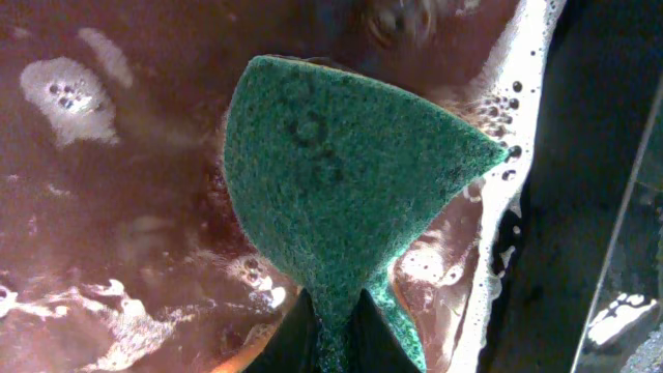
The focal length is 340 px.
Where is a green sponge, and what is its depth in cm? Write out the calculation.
Location: (342, 176)
Endpoints: (227, 118), (403, 252)
Apparent span = sqrt((403 - 227)^2 + (252 - 118)^2) = 221 px
Actual span: about 5.5 cm
Depth = focal length * actual span / apparent span = 340 * 5.5 / 221 = 8.5 cm
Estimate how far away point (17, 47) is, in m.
0.079
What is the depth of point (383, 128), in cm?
7.7
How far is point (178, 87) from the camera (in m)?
0.086
